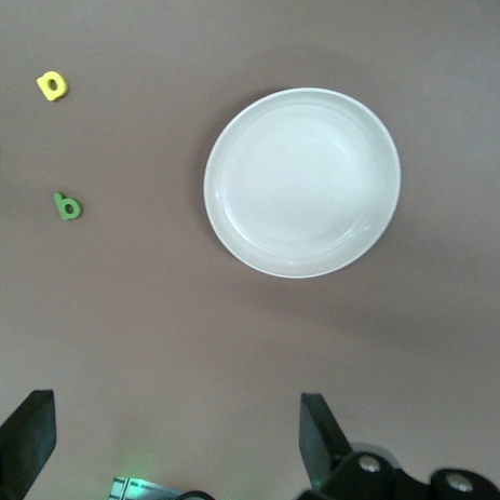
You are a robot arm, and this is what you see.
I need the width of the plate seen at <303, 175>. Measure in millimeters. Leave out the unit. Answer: 198
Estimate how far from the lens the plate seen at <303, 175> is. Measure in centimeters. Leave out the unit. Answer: 44.4
